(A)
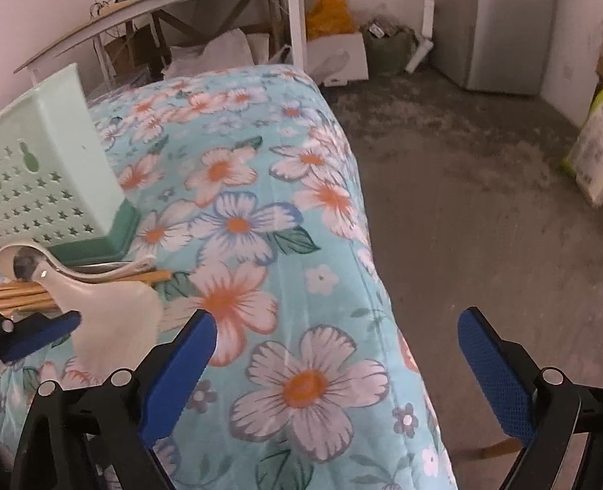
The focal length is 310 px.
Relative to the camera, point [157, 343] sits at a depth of 15 centimetres.
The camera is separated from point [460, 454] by 44 centimetres.
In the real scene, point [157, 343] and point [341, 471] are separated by 11 centimetres, point to point.
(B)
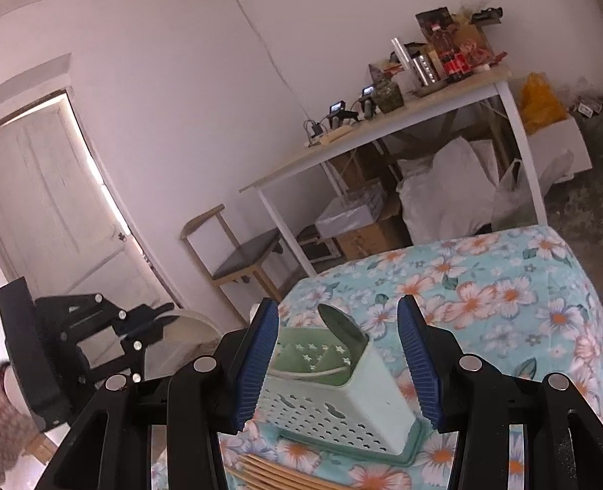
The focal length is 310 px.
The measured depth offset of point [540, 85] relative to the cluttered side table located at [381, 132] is 23 centimetres.
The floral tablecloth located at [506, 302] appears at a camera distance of 30 centimetres.
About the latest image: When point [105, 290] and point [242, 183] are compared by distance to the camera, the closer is point [105, 290].
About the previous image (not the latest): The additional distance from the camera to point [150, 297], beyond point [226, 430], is 5 centimetres.
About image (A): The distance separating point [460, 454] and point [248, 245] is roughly 59 centimetres.
